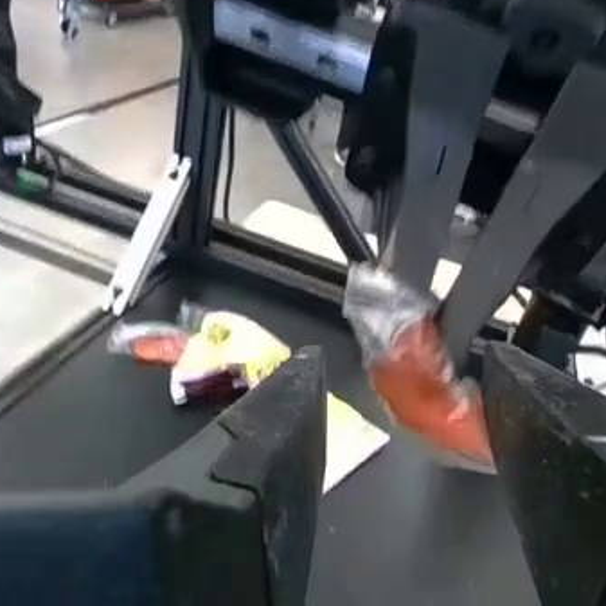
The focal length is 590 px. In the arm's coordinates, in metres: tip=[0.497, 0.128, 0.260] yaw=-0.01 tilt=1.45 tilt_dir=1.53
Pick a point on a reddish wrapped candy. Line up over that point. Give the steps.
Reddish wrapped candy: at (414, 391)
Spot straight below the gripper: (401, 378)
Error right in the image ≈ 0.003 m
Error up in the image ≈ 0.001 m
Image right, in the arm's axes = (cos(yaw), sin(yaw)) = (cos(-0.01), sin(-0.01)) = (1.000, -0.010)
Image up, in the arm's axes = (-sin(yaw), cos(yaw)) = (0.010, 1.000)
Move = error right × image right + error up × image up = 0.003 × (1.000, -0.010) + 0.001 × (0.010, 1.000) = (0.003, 0.001) m
Target = tip + move = (0.497, 0.128) + (0.003, 0.001) = (0.500, 0.129) m
Length of the move = √(0.003² + 0.001²) = 0.003 m
Lined up before the move (within 0.02 m)? 0.003 < 0.02, so yes
